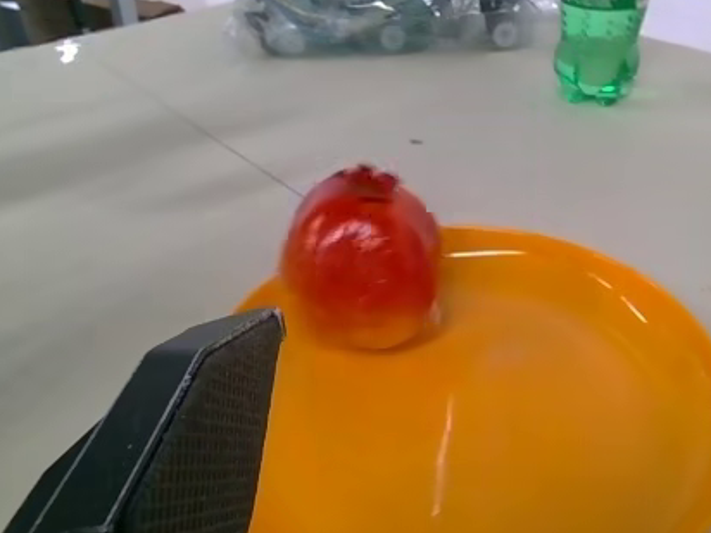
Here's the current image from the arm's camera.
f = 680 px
What distance separates point (283, 180) from the camera?
Answer: About 456 mm.
What distance separates point (684, 368) from the camera?
Answer: About 257 mm.
What distance separates point (530, 507) from the camera?
Answer: About 219 mm.
What distance separates point (163, 492) from the camera?
Answer: About 65 mm.
What distance separates point (447, 302) from the camera?
Answer: About 304 mm.
